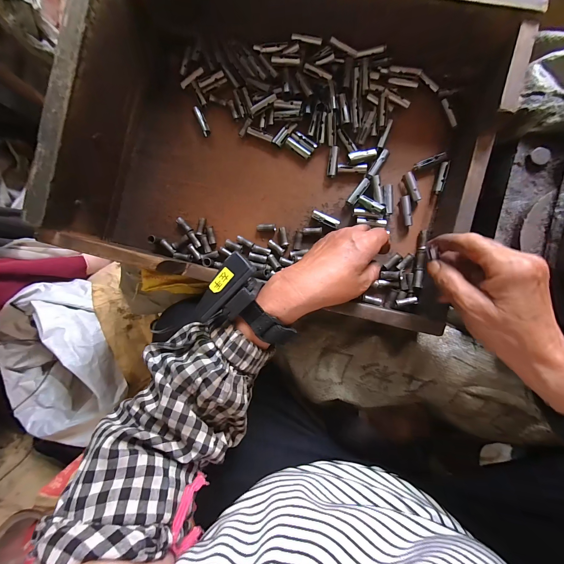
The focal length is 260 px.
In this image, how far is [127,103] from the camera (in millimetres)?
345

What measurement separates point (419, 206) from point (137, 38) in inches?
16.26

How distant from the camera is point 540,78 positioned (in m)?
0.28

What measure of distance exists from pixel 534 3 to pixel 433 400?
0.42m

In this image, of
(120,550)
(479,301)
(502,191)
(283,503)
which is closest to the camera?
(120,550)

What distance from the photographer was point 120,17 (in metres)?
0.30

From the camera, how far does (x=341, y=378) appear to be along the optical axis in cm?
35.1

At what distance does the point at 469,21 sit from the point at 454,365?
0.38 meters

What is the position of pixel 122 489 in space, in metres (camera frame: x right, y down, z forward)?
(-0.121, 0.157, 0.200)

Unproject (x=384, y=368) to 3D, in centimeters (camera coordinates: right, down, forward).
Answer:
(13.3, 11.2, 34.2)

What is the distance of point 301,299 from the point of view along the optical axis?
0.797ft

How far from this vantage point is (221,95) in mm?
354

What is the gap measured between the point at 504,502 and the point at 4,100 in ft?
4.01

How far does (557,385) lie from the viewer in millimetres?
199

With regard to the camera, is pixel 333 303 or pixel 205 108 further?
pixel 205 108

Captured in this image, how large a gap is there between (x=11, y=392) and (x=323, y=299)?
2.628 feet

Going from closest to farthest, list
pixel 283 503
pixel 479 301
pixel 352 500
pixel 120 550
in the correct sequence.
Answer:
pixel 120 550, pixel 479 301, pixel 283 503, pixel 352 500

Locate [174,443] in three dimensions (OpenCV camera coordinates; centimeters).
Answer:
(-9.6, 14.4, 23.6)

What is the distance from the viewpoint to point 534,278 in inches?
7.87

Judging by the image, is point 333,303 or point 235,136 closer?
point 333,303

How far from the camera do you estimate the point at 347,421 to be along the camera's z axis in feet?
1.83

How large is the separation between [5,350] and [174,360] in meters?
0.66

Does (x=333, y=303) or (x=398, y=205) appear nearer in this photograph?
(x=333, y=303)
